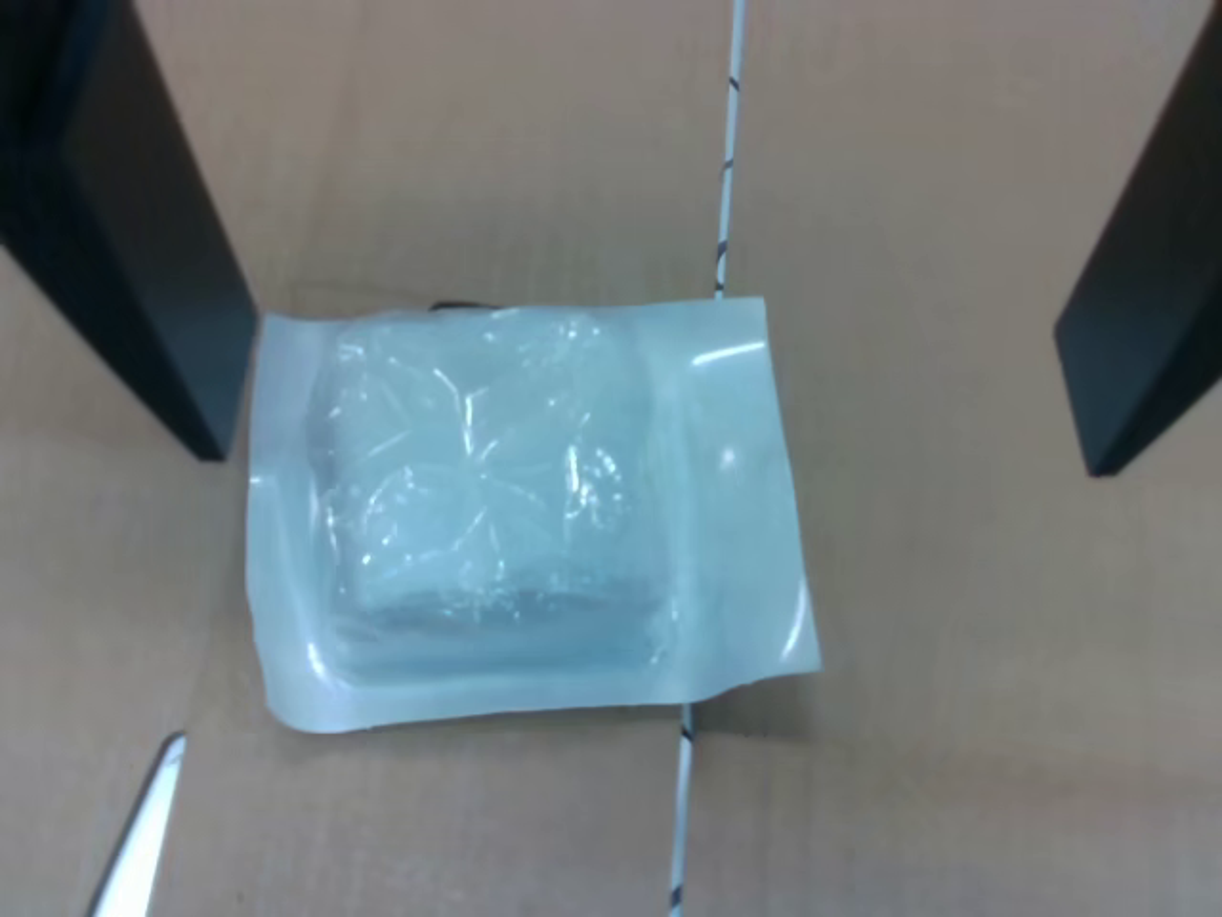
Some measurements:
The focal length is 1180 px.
(1) Exceeds 0.07 m in width: the packet @ <526, 514>?
Solution: Yes
